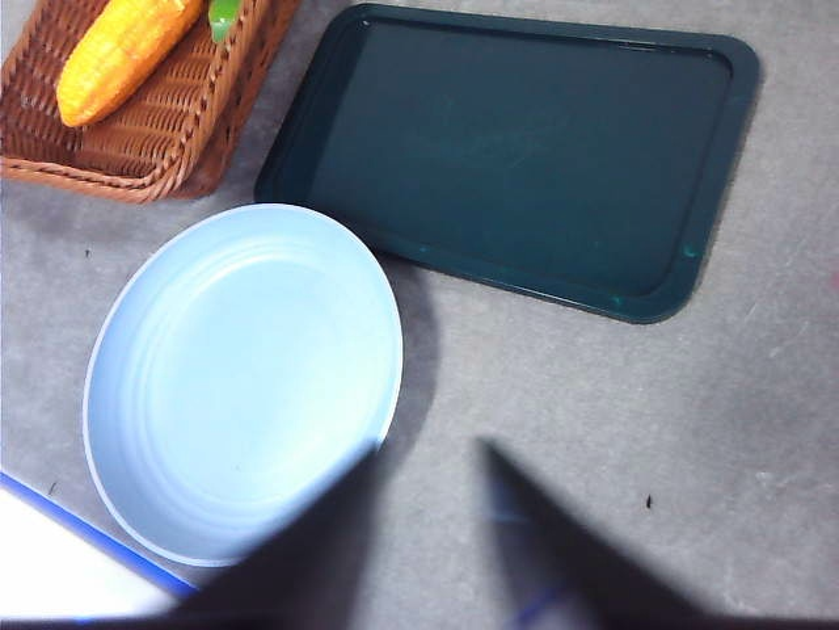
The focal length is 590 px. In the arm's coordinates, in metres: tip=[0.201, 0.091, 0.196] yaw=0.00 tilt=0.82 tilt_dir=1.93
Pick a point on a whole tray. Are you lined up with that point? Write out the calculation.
Whole tray: pixel (525, 150)
Going straight down, the gripper lands at: (558, 511)
Error right in the image ≈ -0.002 m
Error up in the image ≈ 0.189 m
Image right, in the arm's axes = (cos(yaw), sin(yaw)) = (cos(0.00), sin(0.00)) = (1.000, 0.000)
Image up, in the arm's axes = (-sin(yaw), cos(yaw)) = (0.000, 1.000)
Move = error right * image right + error up * image up = -0.002 * (1.000, 0.000) + 0.189 * (0.000, 1.000) = (-0.002, 0.189) m
New position = tip + move = (0.201, 0.091) + (-0.002, 0.189) = (0.199, 0.280) m
Distance to move = sqrt((-0.002)^2 + 0.189^2) = 0.189 m
Lined up (within 0.02 m)? 0.189 >= 0.02, so no
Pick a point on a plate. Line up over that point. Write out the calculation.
Plate: pixel (243, 381)
Going straight down, the gripper lands at: (558, 511)
Error right in the image ≈ -0.175 m
Error up in the image ≈ 0.073 m
Image right, in the arm's axes = (cos(yaw), sin(yaw)) = (cos(0.00), sin(0.00)) = (1.000, 0.000)
Image up, in the arm's axes = (-sin(yaw), cos(yaw)) = (0.000, 1.000)
Move = error right * image right + error up * image up = -0.175 * (1.000, 0.000) + 0.073 * (0.000, 1.000) = (-0.175, 0.073) m
New position = tip + move = (0.201, 0.091) + (-0.175, 0.073) = (0.026, 0.164) m
Distance to move = sqrt((-0.175)^2 + 0.073^2) = 0.190 m
Lined up before the move (within 0.02 m)? 0.190 >= 0.02, so no
